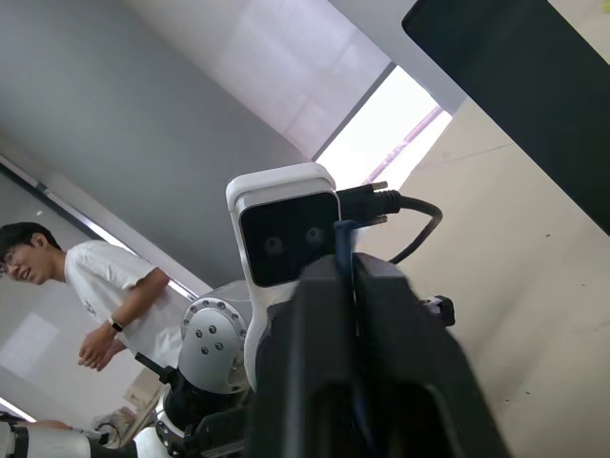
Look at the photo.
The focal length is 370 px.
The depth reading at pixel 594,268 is 22.1 centimetres.
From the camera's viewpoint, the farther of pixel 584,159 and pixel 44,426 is pixel 44,426.
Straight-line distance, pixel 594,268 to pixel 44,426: 38.5 centimetres.
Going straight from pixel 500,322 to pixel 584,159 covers 13.0 centimetres.
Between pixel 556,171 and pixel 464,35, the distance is 7.3 centimetres.
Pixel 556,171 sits 16.6 centimetres from the camera.
